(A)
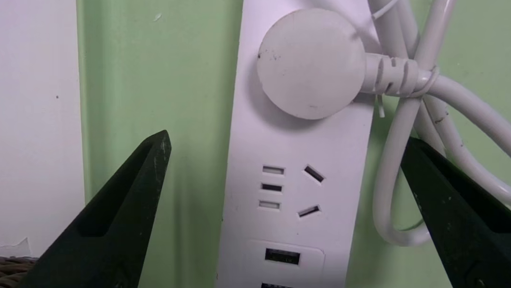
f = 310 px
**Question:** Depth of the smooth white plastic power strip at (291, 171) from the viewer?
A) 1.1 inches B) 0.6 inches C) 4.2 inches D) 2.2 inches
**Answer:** C

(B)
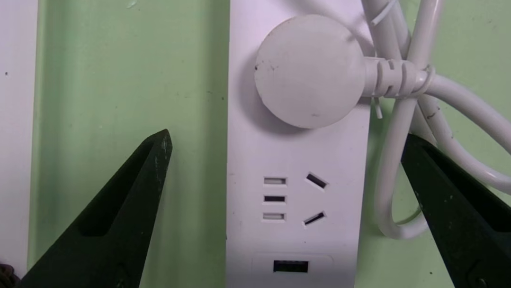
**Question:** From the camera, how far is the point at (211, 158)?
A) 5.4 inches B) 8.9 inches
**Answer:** A

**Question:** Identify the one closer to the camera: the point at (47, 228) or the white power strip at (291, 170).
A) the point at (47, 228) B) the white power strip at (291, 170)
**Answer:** B

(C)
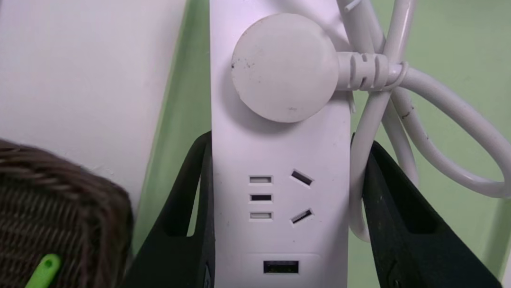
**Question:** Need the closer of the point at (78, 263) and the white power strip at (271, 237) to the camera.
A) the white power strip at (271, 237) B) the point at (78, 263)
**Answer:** A

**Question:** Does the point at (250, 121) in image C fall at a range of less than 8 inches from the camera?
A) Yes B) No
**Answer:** A

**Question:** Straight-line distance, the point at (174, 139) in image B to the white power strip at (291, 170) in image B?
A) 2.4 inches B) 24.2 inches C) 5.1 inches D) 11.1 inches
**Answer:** A

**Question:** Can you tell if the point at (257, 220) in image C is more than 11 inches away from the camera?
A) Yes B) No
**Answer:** B

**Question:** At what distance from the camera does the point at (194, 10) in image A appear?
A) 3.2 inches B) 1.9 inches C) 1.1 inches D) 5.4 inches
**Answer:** D

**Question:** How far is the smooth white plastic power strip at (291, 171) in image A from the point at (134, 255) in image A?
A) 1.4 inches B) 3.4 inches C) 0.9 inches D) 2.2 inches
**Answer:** D

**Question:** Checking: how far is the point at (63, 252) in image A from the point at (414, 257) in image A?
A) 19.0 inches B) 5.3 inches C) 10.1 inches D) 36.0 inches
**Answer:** B

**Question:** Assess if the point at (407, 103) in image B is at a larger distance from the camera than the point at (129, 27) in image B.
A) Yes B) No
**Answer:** B

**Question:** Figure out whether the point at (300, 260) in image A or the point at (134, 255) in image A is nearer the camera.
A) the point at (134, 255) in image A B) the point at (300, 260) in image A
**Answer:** A

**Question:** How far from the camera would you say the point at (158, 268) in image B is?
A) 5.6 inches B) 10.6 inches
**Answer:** A

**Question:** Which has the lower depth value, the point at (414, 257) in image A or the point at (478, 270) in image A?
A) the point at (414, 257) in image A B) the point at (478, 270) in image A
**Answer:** B

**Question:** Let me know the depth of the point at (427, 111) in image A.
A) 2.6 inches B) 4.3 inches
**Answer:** B

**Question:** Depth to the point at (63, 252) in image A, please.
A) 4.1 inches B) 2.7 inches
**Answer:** B

